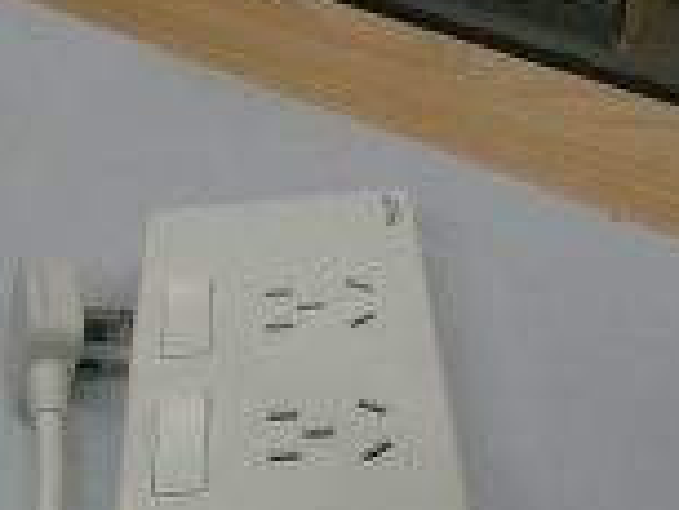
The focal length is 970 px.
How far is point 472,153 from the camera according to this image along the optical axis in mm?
394

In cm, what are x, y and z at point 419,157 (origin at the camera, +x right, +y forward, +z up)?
(2.9, 36.0, 3.6)

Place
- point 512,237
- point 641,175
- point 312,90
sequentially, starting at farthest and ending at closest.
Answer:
point 312,90 > point 641,175 > point 512,237

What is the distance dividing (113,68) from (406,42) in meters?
0.135

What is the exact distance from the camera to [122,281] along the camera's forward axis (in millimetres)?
323

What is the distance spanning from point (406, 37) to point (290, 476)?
274 millimetres

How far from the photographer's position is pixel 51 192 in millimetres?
359

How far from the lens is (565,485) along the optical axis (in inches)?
10.18

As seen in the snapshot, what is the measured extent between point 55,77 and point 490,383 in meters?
0.240

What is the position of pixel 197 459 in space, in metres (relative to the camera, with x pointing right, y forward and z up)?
(-0.036, 0.241, -0.052)

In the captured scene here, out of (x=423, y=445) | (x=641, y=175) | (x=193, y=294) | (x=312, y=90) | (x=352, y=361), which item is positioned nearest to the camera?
(x=423, y=445)

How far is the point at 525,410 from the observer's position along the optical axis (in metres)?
0.277

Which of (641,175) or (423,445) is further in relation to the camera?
(641,175)

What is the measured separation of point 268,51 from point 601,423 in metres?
0.256

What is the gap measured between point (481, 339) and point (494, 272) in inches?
1.15

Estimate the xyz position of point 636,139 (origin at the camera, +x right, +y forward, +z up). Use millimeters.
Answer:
(119, 394, 46)

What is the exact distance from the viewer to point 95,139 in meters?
0.381

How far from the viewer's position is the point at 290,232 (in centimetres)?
29.9

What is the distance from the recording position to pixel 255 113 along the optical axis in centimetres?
38.6

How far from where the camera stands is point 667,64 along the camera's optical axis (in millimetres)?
1437

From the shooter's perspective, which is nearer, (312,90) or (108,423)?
(108,423)

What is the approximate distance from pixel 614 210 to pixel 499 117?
0.070 m

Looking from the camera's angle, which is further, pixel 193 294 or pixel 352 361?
pixel 193 294
